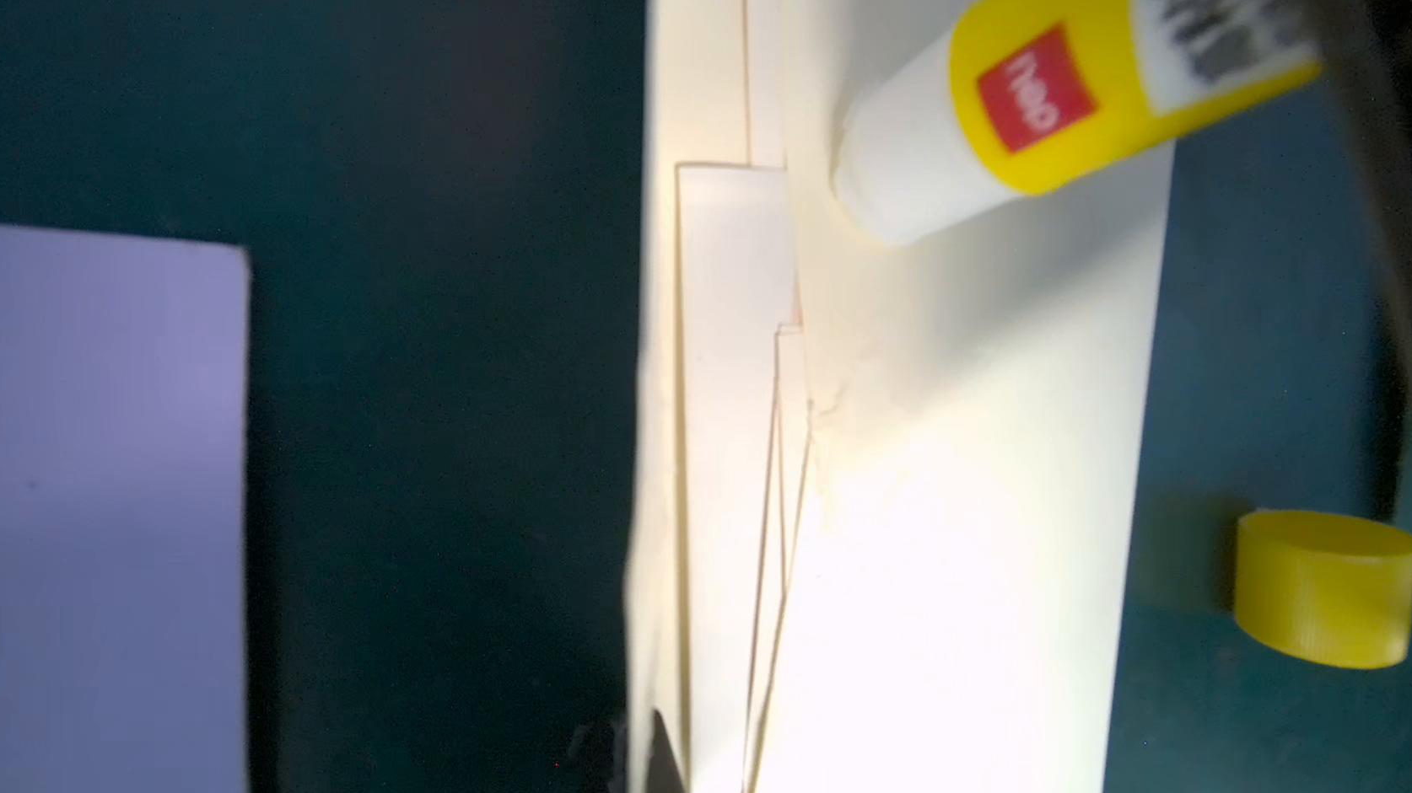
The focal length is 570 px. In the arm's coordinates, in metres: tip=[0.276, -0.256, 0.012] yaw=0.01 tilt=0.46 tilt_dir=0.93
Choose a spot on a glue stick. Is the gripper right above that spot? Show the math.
Glue stick: pixel (1143, 31)
Spot straight below the gripper: (632, 710)
Offset right in the image ~ 0.042 m
Offset up in the image ~ 0.088 m
Image right, in the arm's axes = (cos(yaw), sin(yaw)) = (cos(0.01), sin(0.01)) = (1.000, 0.010)
Image up, in the arm's axes = (-sin(yaw), cos(yaw)) = (-0.010, 1.000)
Move = offset right * image right + offset up * image up = 0.042 * (1.000, 0.010) + 0.088 * (-0.010, 1.000) = (0.041, 0.088) m
New position = tip + move = (0.276, -0.256) + (0.041, 0.088) = (0.317, -0.168) m
Distance to move = sqrt(0.041**2 + 0.088**2) = 0.097 m
Lined up (within 0.02 m)? 0.097 >= 0.02, so no
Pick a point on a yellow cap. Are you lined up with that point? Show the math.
Yellow cap: pixel (1295, 554)
Spot straight below the gripper: (632, 710)
Offset right in the image ~ 0.144 m
Offset up in the image ~ 0.014 m
Image right, in the arm's axes = (cos(yaw), sin(yaw)) = (cos(0.01), sin(0.01)) = (1.000, 0.010)
Image up, in the arm's axes = (-sin(yaw), cos(yaw)) = (-0.010, 1.000)
Move = offset right * image right + offset up * image up = 0.144 * (1.000, 0.010) + 0.014 * (-0.010, 1.000) = (0.144, 0.015) m
New position = tip + move = (0.276, -0.256) + (0.144, 0.015) = (0.420, -0.241) m
Distance to move = sqrt(0.144**2 + 0.015**2) = 0.145 m
Lined up (within 0.02 m)? 0.145 >= 0.02, so no
